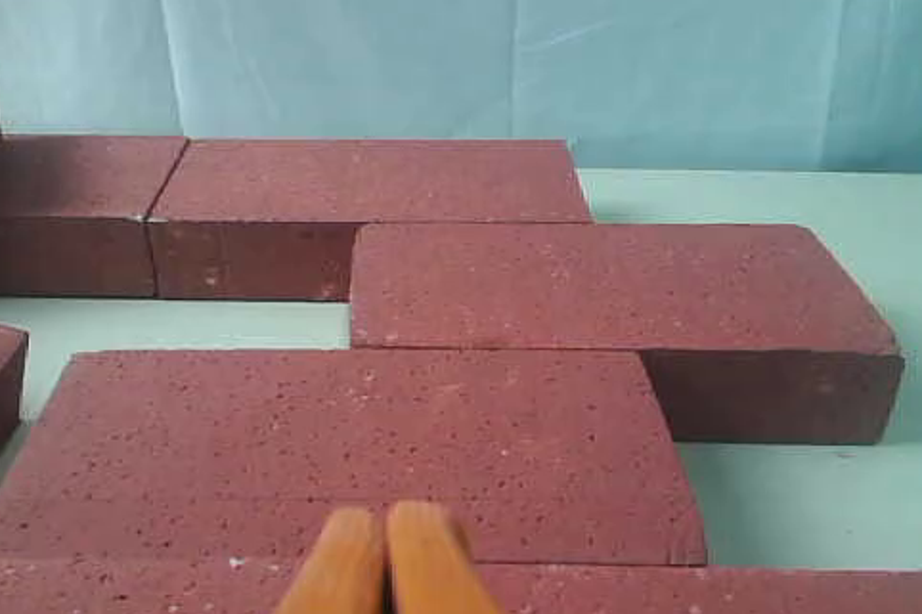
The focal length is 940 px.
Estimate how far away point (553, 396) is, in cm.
37.1
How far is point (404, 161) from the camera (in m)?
0.57
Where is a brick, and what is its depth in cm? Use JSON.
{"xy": [762, 345], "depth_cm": 39.9}
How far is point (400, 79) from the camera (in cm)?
68.9
